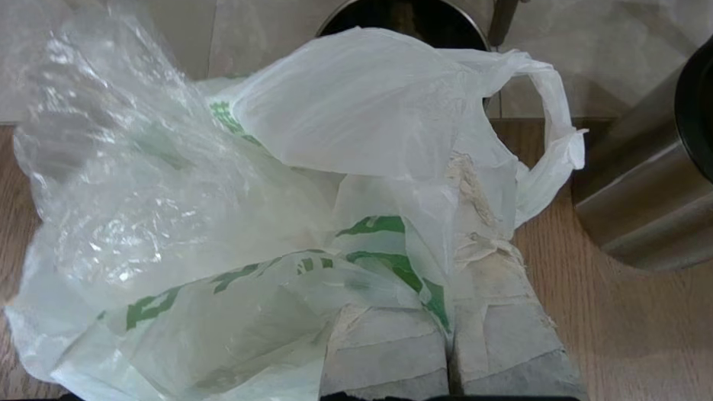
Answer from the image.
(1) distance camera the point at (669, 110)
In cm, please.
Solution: approximately 49.3 cm
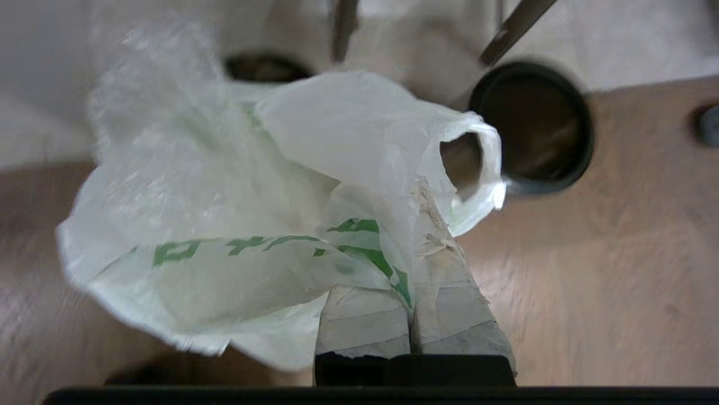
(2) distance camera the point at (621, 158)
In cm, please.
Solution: approximately 91.6 cm
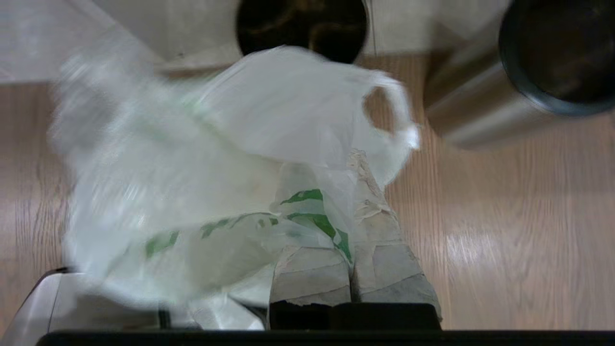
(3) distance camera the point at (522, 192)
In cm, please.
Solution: approximately 71.8 cm
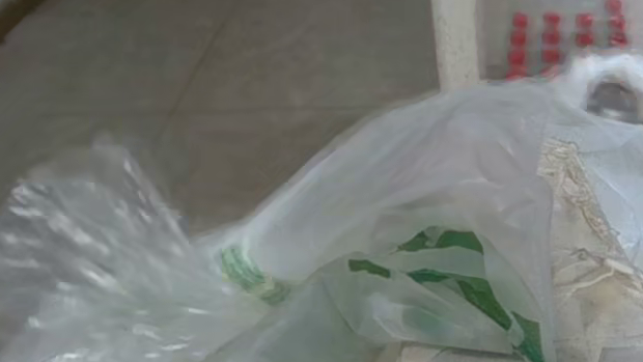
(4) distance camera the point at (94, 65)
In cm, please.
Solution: approximately 179.9 cm
